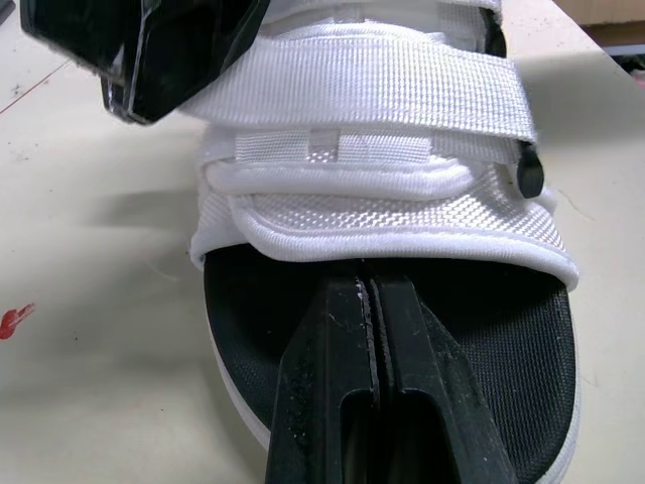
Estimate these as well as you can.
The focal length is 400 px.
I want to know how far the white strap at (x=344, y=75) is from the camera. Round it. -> Roughly 9 cm
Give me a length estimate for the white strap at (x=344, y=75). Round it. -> Roughly 7 cm
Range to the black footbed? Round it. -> Roughly 10 cm
